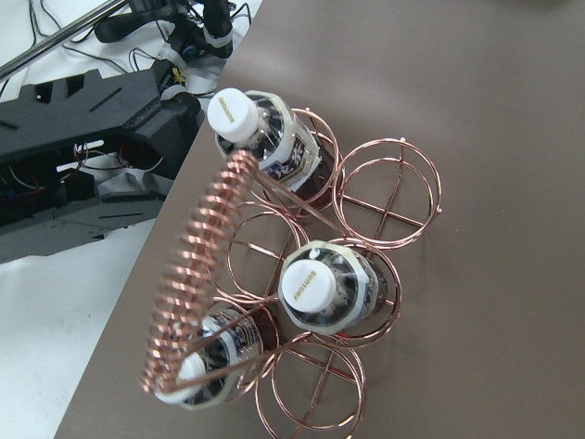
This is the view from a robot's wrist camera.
Find the depth of the surface at 132,65. [cm] Roughly is fine. Don't use digits. sixty-six centimetres
Depth to the surface at 337,261, please. [cm] Roughly is fine. Don't use digits. twenty-eight centimetres
The surface at 317,60 to the surface at 362,281, how far, in cm? Roughly is fine. Don't use digits. thirty-one centimetres
Are the camera and the surface at 393,194 separated by more than 70 centimetres? no
